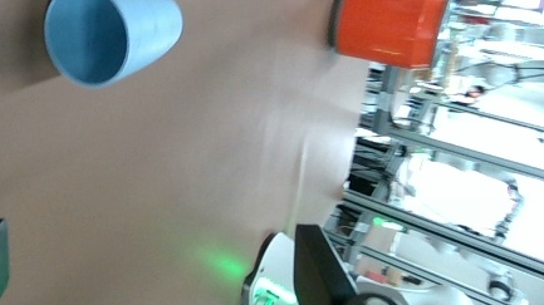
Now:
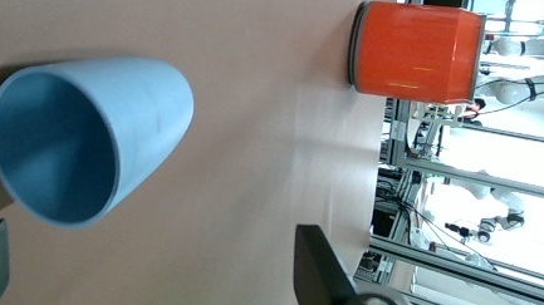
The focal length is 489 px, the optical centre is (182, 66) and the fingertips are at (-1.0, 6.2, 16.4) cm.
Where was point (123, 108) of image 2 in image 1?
[135, 17]
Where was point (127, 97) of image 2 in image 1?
[138, 10]
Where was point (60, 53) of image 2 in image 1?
out of view
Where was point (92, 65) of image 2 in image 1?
out of view
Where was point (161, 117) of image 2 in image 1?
[158, 28]
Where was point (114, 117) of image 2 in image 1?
[129, 21]
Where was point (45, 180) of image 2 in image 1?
[79, 56]
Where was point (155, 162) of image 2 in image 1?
[151, 58]
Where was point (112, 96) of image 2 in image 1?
[129, 7]
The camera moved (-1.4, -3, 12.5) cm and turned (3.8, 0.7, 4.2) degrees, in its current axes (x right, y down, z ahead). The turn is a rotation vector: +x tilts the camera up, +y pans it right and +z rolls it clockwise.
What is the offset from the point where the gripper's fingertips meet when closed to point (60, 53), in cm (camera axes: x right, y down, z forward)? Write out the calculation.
In image 1: out of view, so can't triangulate
Estimated depth ≈ 27.5 cm
Right of the camera = (x - centre x) * depth / focal length = (60 - 182) * 27.5 / 489 = -6.9 cm
Down from the camera = (y - centre y) * depth / focal length = (53 - 66) * 27.5 / 489 = -0.7 cm
From the fingertips = (right, down, depth) - fingertips = (-6.9, -0.7, 27.5) - (-1.0, 6.2, 16.4) = (-5.9, -6.9, 11.1) cm
Would the fingertips close on that exact spot? no
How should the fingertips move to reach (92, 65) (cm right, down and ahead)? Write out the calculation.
In image 1: out of view, so can't triangulate
Estimated depth ≈ 23.8 cm
Right of the camera = (x - centre x) * depth / focal length = (92 - 182) * 23.8 / 489 = -4.4 cm
Down from the camera = (y - centre y) * depth / focal length = (65 - 66) * 23.8 / 489 = 0.0 cm
From the fingertips = (right, down, depth) - fingertips = (-4.4, 0.0, 23.8) - (-1.0, 6.2, 16.4) = (-3.4, -6.2, 7.4) cm
Would the fingertips close on that exact spot? no
